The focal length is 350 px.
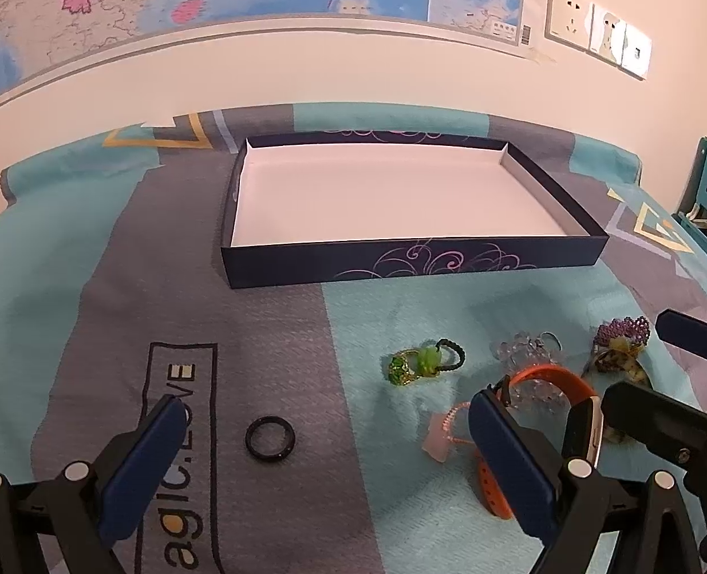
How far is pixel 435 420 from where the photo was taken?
0.157m

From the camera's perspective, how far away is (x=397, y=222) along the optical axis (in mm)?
269

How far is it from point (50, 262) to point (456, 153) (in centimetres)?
41.7

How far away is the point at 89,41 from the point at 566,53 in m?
0.632

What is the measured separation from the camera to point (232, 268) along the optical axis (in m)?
0.197

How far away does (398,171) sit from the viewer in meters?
0.333

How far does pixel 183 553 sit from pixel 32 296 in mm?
222

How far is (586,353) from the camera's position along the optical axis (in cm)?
18.8

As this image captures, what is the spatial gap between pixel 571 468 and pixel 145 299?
0.230m

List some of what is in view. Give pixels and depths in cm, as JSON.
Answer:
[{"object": "teal-and-grey patterned cloth", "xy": [67, 299], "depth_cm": 18.8}]

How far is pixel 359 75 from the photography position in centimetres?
36.6

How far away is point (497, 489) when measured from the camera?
0.123m

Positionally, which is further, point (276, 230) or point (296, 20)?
point (296, 20)

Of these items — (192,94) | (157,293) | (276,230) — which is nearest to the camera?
(157,293)

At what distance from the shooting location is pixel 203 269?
0.722 ft

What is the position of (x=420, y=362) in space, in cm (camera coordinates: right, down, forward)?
(3.4, 3.8, 17.2)

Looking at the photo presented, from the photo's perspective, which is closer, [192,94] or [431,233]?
[431,233]

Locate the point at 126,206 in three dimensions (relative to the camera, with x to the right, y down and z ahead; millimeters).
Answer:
(-210, -78, 273)
